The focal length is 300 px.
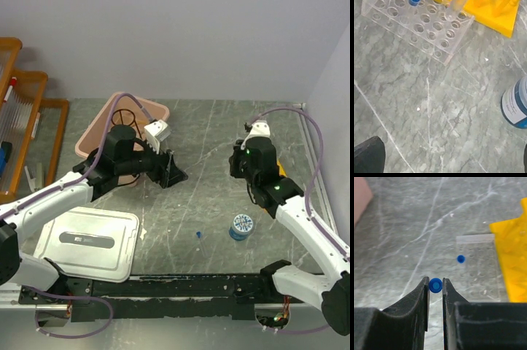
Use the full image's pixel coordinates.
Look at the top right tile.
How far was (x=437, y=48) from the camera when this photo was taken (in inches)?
16.61

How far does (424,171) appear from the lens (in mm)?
353

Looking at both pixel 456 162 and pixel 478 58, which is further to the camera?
pixel 478 58

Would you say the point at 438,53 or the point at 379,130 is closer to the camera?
the point at 379,130

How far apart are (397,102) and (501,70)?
0.165m

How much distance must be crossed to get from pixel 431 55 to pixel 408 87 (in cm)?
6.0

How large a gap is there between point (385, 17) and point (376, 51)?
0.052 metres

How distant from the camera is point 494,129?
15.83 inches

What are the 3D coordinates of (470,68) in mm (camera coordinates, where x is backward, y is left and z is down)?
(-431, -44, -26)

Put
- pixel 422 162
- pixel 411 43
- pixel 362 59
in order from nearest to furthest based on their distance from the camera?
pixel 422 162 < pixel 362 59 < pixel 411 43

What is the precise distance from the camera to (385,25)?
1.360ft

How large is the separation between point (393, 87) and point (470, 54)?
0.128 meters

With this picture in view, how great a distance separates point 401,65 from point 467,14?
0.388 feet

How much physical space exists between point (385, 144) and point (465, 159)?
0.101 metres

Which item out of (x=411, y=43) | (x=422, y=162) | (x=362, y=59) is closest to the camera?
(x=422, y=162)

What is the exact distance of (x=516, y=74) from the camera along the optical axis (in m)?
0.451

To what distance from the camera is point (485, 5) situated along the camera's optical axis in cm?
46.9

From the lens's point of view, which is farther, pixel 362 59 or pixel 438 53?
pixel 438 53

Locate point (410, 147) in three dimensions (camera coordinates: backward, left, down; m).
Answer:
(-0.360, 0.036, 0.073)

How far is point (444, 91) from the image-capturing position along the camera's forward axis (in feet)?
1.324

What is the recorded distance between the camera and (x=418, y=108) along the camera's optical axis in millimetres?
383

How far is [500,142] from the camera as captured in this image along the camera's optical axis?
15.63 inches

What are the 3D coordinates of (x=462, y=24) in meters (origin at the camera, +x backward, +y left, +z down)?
(-0.417, -0.032, -0.085)
